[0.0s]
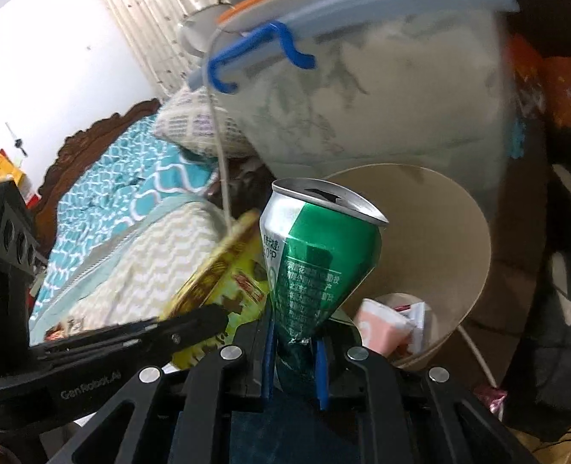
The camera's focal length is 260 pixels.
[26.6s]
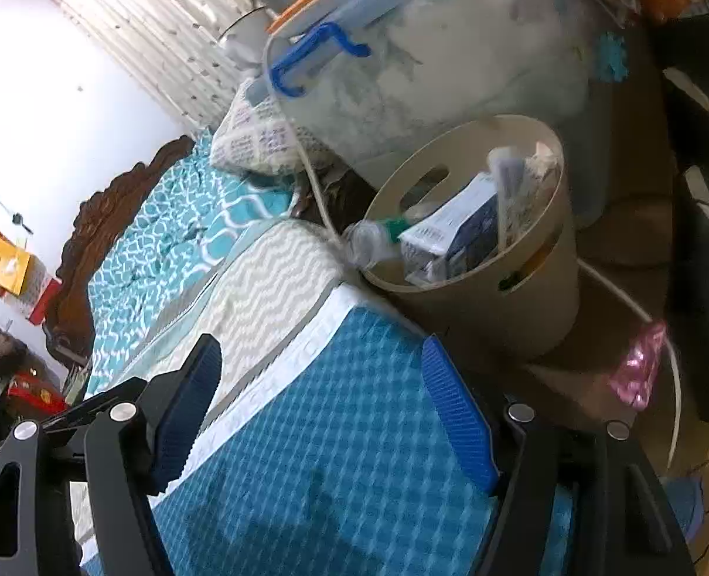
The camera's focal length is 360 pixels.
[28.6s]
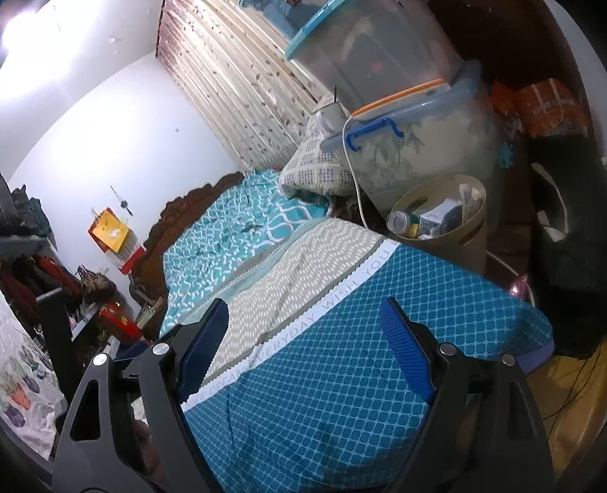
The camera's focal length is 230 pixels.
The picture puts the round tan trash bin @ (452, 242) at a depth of 334 millimeters.
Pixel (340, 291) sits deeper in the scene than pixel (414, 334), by 293 millimeters.
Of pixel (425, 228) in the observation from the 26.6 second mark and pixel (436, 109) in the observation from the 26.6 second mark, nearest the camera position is pixel (425, 228) in the observation from the 26.6 second mark.
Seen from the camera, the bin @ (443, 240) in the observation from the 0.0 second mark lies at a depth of 227 millimeters.
